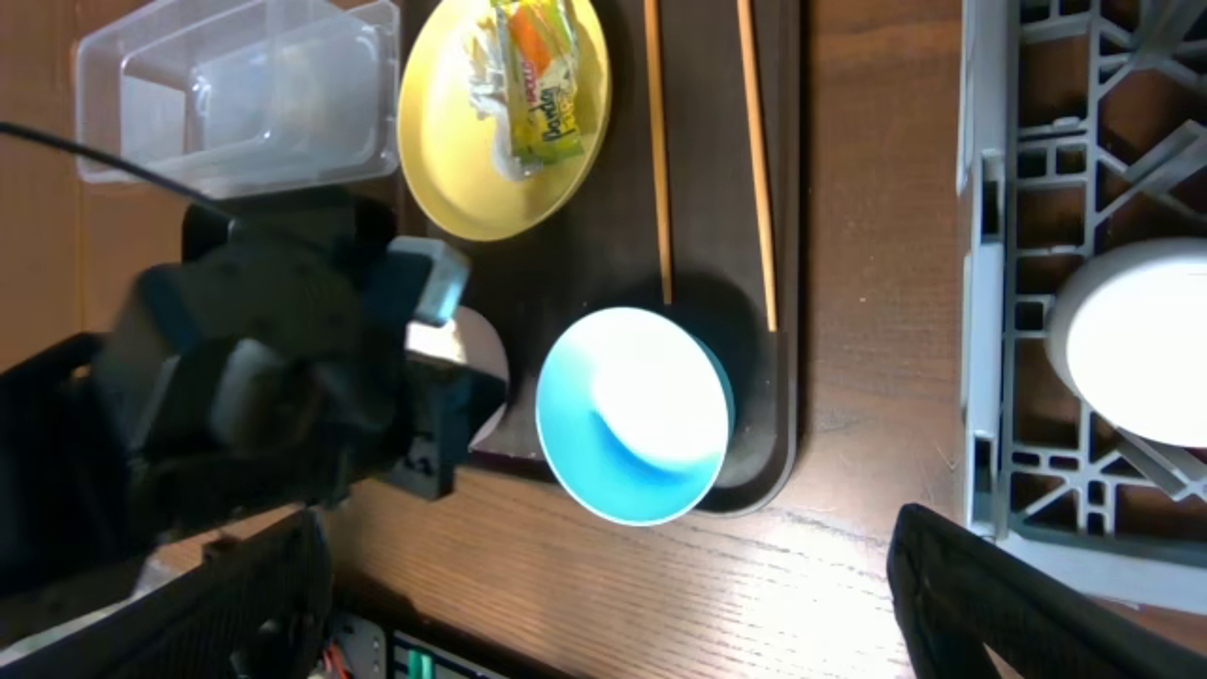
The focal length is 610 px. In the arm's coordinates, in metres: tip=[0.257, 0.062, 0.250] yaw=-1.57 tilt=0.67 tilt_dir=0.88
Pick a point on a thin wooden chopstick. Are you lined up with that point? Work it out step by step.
Thin wooden chopstick: pixel (768, 251)
Spot straight below the gripper: (859, 396)
Gap right in the picture: about -0.047 m
Gap up in the picture: about 0.077 m
Picture right, in the arm's axes = (cos(yaw), sin(yaw)) = (cos(-1.57), sin(-1.57)) = (0.001, -1.000)
Picture up, in the arm's axes = (-sin(yaw), cos(yaw)) = (1.000, 0.001)
Move = gap right * picture right + gap up * picture up = -0.047 * (0.001, -1.000) + 0.077 * (1.000, 0.001) = (0.077, 0.047) m
Target = tip + move = (0.257, 0.062) + (0.077, 0.047) = (0.334, 0.109) m
Distance to move = sqrt(0.077^2 + 0.047^2) = 0.090 m
Lined up (within 0.02 m)? 0.090 >= 0.02, so no
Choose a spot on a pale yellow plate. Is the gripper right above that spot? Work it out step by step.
Pale yellow plate: pixel (483, 208)
Spot straight below the gripper: (859, 396)
Gap right in the picture: about -0.253 m
Gap up in the picture: about 0.119 m
Picture right, in the arm's axes = (cos(yaw), sin(yaw)) = (cos(-1.57), sin(-1.57)) = (0.001, -1.000)
Picture up, in the arm's axes = (-sin(yaw), cos(yaw)) = (1.000, 0.001)
Move = gap right * picture right + gap up * picture up = -0.253 * (0.001, -1.000) + 0.119 * (1.000, 0.001) = (0.119, 0.253) m
Target = tip + move = (0.257, 0.062) + (0.119, 0.253) = (0.376, 0.315) m
Distance to move = sqrt(0.119^2 + 0.253^2) = 0.280 m
Lined up (within 0.02 m)? 0.280 >= 0.02, so no
